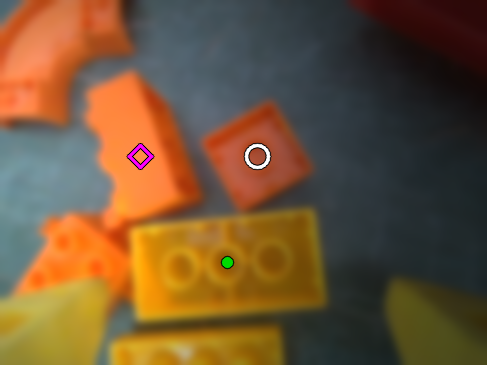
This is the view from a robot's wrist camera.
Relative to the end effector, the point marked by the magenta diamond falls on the left.
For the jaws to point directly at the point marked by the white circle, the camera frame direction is up.
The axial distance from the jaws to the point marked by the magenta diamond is 1 inch.
